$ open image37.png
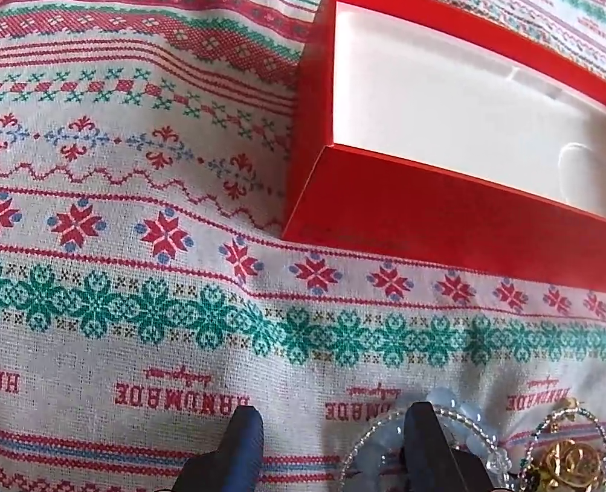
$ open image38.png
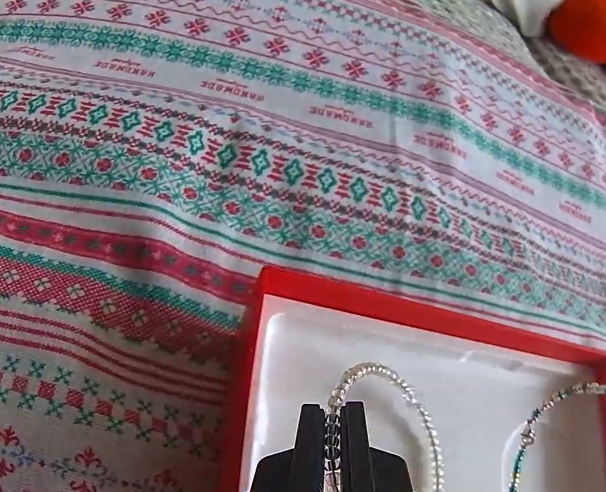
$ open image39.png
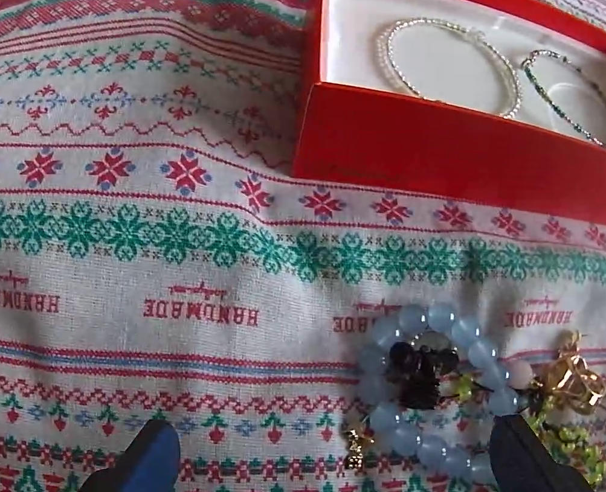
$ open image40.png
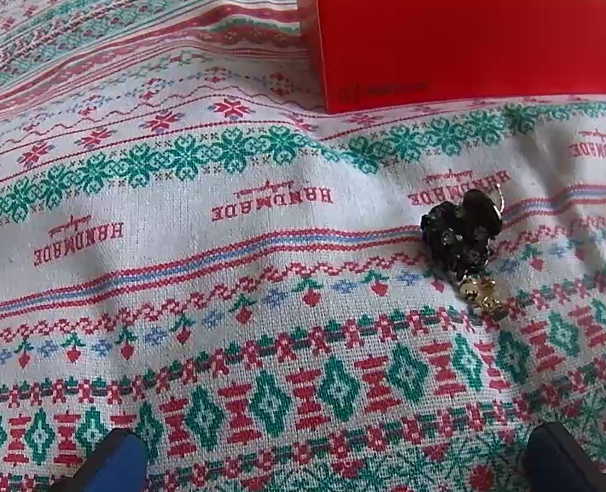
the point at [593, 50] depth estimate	17.4 cm
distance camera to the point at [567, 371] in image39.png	16.3 cm
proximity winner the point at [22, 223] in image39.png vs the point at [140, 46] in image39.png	The point at [22, 223] in image39.png
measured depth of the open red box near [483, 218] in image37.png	13.9 cm
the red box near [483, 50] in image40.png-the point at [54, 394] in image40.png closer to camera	The point at [54, 394] in image40.png
